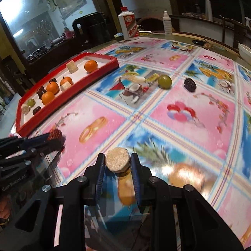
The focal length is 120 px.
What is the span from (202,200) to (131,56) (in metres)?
0.370

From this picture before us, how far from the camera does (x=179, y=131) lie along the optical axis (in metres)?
0.146

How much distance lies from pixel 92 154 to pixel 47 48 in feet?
5.077

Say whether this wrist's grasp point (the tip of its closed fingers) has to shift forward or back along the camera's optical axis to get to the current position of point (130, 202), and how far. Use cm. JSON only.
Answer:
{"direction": "back", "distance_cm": 2.1}

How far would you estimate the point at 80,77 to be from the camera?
0.945 feet

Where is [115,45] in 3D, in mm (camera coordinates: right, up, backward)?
(-41, 355, -439)

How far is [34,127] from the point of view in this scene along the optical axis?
0.202 m

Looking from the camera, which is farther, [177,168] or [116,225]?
[177,168]

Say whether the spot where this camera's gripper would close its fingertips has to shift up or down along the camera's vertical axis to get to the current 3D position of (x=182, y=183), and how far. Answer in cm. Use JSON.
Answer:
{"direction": "down", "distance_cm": 2.4}

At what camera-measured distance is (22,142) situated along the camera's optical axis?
0.130 m

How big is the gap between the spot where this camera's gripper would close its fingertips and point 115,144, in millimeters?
28

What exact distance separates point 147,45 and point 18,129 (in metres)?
0.484

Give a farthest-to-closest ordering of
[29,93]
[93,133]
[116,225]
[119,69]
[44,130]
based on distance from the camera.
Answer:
1. [29,93]
2. [119,69]
3. [44,130]
4. [93,133]
5. [116,225]

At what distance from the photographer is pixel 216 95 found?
0.555 feet

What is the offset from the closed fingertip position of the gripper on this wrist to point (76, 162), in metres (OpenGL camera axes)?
(-0.059, -0.013, -0.018)

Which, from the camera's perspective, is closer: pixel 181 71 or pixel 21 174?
pixel 21 174

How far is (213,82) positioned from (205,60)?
0.133 metres

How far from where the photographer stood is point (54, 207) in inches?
2.02

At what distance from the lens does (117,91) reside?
22.0 cm

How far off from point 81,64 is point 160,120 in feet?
1.130

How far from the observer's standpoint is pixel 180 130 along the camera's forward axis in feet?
0.484

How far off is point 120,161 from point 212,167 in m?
0.110

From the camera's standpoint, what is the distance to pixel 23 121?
0.237 m

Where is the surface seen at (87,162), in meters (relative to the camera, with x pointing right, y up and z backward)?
(-0.049, -0.049, -0.144)

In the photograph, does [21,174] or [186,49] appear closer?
[21,174]

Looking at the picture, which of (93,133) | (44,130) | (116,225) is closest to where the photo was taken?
(116,225)

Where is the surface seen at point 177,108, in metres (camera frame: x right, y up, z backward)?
(0.079, 0.026, -0.169)
